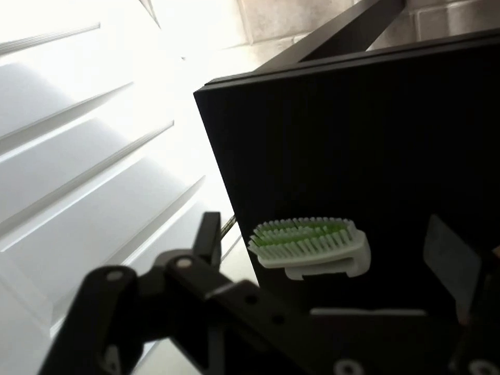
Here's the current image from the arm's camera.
From end to end, how long is the brush at <309, 250> in mm? Answer in a sentence. Measured end to end, the brush at <309, 250> is approximately 103 millimeters.
I'm trying to tell which is farther from the camera, the bench at <385, 146> or the brush at <309, 250>. Answer in a sentence. Comparing how far the bench at <385, 146> and the brush at <309, 250> are from the camera, the farther is the brush.
In the actual world, the brush at <309, 250> is how far from the bench at <385, 146> in mm? Answer in a sentence. The distance of the brush at <309, 250> from the bench at <385, 146> is about 109 millimeters.
